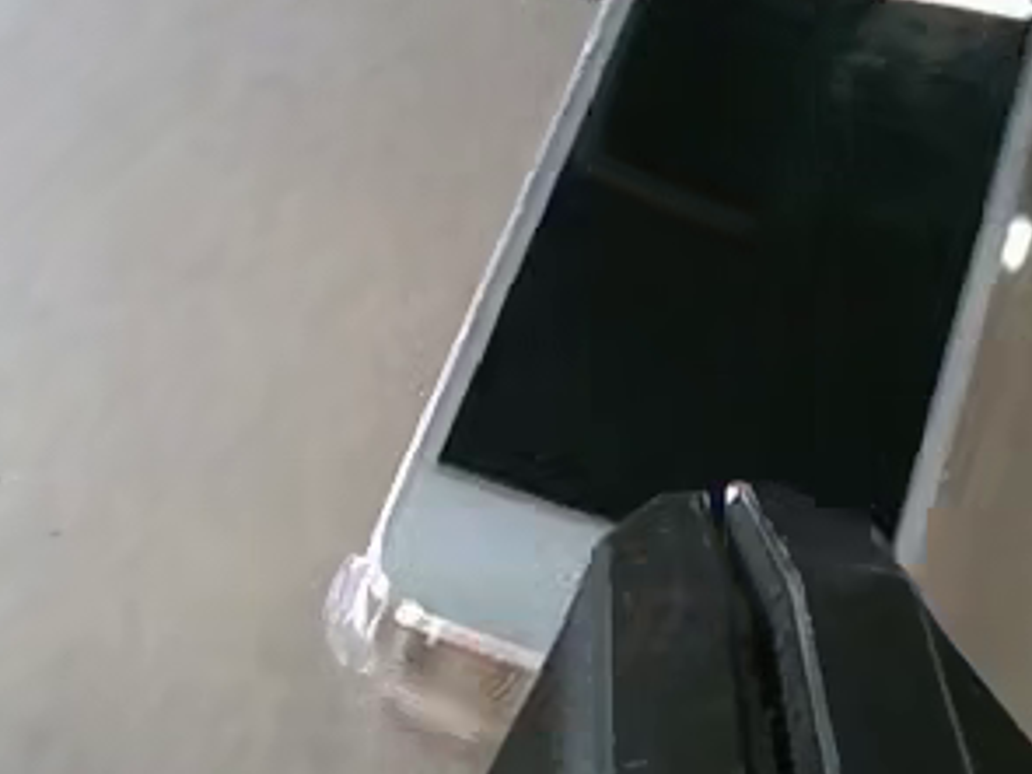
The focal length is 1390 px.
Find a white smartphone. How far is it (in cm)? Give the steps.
Location: (743, 274)
Edge pixels: (518, 205), (971, 351)
Size in pixels = √((971 - 518)² + (351 - 205)²) = 476 px
Real size ≈ 5.4 cm
Distance from the camera = focal length · real size / size in pixels = 1390 · 5.4 / 476 = 15.8 cm
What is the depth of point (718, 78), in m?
0.17
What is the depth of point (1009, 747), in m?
0.07
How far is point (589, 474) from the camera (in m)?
0.15
